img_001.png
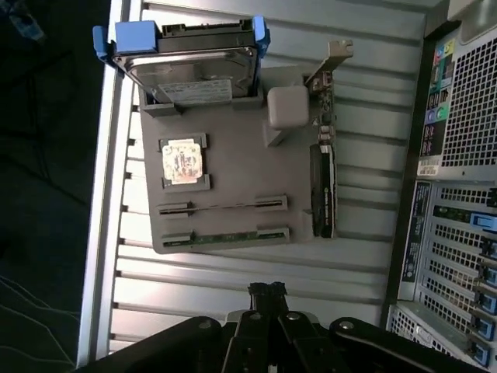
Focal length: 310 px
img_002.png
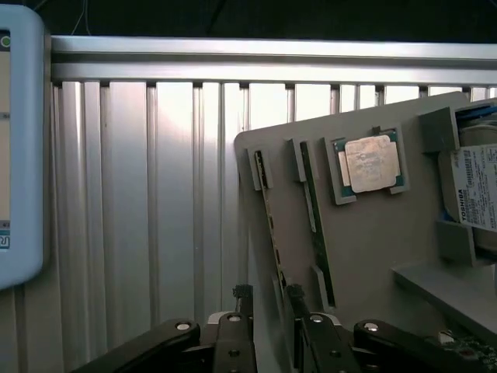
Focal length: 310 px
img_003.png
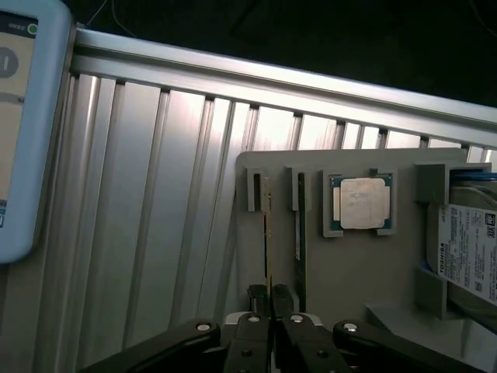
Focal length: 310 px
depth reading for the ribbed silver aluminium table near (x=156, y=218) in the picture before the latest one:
10.6 inches
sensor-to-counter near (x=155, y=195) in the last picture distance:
10.8 inches
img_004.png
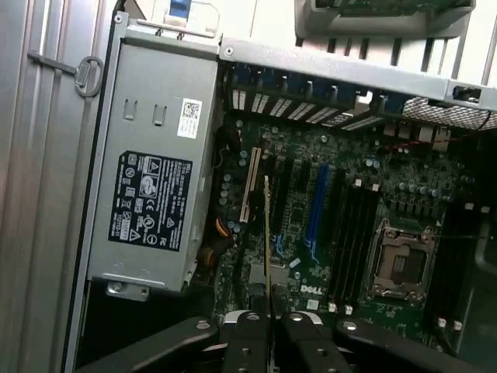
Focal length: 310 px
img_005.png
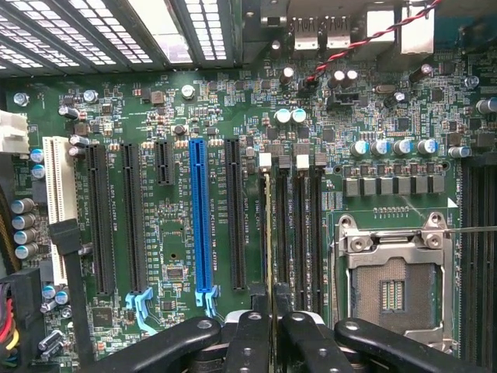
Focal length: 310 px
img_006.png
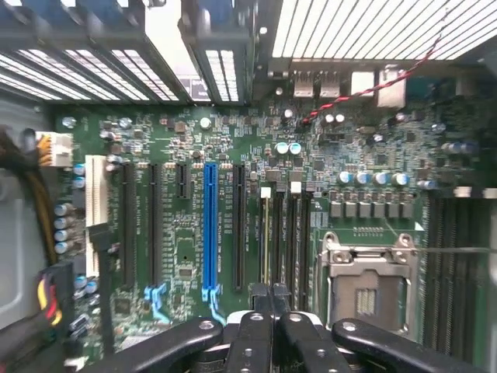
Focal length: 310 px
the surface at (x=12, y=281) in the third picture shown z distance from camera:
10.8 inches
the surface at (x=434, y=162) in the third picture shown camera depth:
10.8 inches
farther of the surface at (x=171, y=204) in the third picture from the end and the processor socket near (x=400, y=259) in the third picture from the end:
the processor socket near (x=400, y=259) in the third picture from the end
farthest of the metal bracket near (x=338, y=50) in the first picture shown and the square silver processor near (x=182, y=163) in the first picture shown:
the square silver processor
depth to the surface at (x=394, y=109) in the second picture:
10.4 inches
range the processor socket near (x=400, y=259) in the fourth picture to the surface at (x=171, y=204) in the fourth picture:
11.6 inches
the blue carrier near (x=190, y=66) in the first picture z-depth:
8.7 inches
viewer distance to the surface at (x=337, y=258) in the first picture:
14.7 inches
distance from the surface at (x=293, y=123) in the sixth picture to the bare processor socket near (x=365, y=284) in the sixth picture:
5.1 inches
